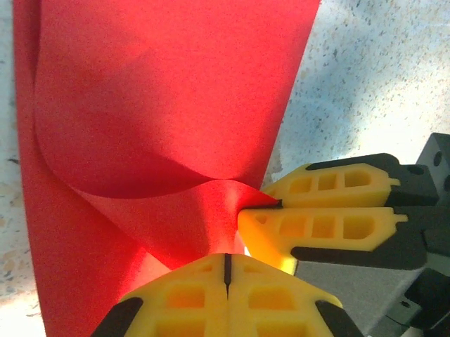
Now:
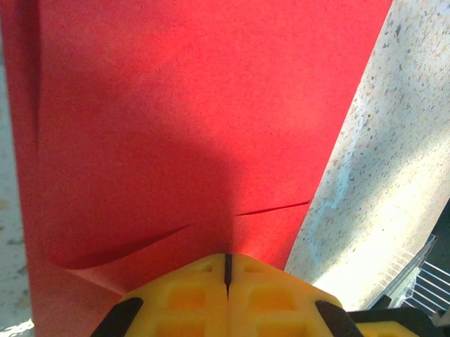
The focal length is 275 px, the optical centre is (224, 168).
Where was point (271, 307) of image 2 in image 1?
on the gripper
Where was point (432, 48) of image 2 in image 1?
[372, 66]
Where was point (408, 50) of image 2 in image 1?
[349, 68]
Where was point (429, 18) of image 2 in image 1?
[363, 43]
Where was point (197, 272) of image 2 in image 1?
on the gripper
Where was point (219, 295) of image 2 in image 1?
on the gripper
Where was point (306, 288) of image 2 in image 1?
on the gripper
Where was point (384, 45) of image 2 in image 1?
[325, 64]
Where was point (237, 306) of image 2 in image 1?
on the gripper
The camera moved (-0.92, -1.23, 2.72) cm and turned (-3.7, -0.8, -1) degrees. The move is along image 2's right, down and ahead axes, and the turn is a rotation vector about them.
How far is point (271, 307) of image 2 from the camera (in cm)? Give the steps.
Match in image 1: it moves with the camera, so can't triangulate
Depth by eye ≈ 7.1 cm
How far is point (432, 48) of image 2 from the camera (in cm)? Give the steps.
Match in image 1: (372, 66)
Lens distortion: small
With the camera's turn undone = (372, 66) rotated by (3.7, 0.8, 1) degrees = (383, 47)
Shift in x = 383 − 432 = -49 px
Pixels from centre = 383 − 224 = 159 px
Depth = (focal length × move right − pixels from centre × move ahead) ÷ shift = (275 × (-0.92) − 159 × 2.72) ÷ (-49) = (-253 − 432.48) ÷ (-49) = -685.48 ÷ (-49) = 14.0 cm
